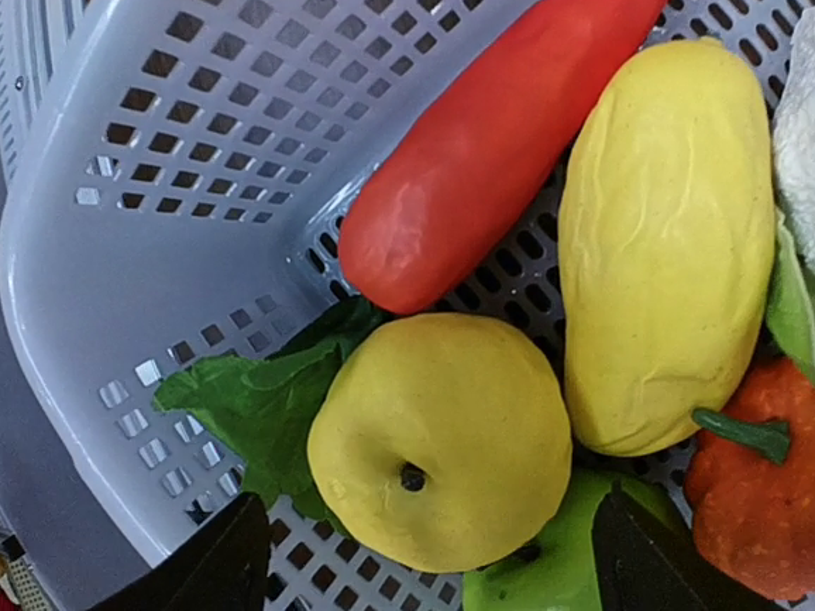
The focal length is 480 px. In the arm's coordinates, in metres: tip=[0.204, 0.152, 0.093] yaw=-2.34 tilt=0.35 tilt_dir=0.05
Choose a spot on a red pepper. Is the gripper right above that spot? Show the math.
Red pepper: at (478, 155)
Going straight down, the gripper lands at: (447, 488)
Gap right in the image ≈ 0.002 m
Gap up in the image ≈ 0.077 m
Image right, in the arm's axes = (cos(yaw), sin(yaw)) = (cos(-2.34), sin(-2.34)) = (-0.696, -0.718)
Image up, in the arm's axes = (-sin(yaw), cos(yaw)) = (0.718, -0.696)
Move = gap right × image right + gap up × image up = 0.002 × (-0.696, -0.718) + 0.077 × (0.718, -0.696) = (0.054, -0.055) m
New position = tip + move = (0.204, 0.152) + (0.054, -0.055) = (0.258, 0.097) m
Distance to move = √(0.054² + (-0.055)²) = 0.077 m
Lined up (within 0.02 m)? 0.077 ≥ 0.02, so no
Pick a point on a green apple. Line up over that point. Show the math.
Green apple: at (550, 575)
Going straight down, the gripper lands at: (447, 488)
Gap right in the image ≈ 0.028 m
Gap up in the image ≈ -0.032 m
Image right, in the arm's axes = (cos(yaw), sin(yaw)) = (cos(-2.34), sin(-2.34)) = (-0.696, -0.718)
Image up, in the arm's axes = (-sin(yaw), cos(yaw)) = (0.718, -0.696)
Move = gap right × image right + gap up × image up = 0.028 × (-0.696, -0.718) + (-0.032) × (0.718, -0.696) = (-0.042, 0.002) m
New position = tip + move = (0.204, 0.152) + (-0.042, 0.002) = (0.162, 0.154) m
Distance to move = √((-0.042)² + 0.002²) = 0.042 m
Lined up before moving (within 0.02 m)? 0.042 ≥ 0.02, so no
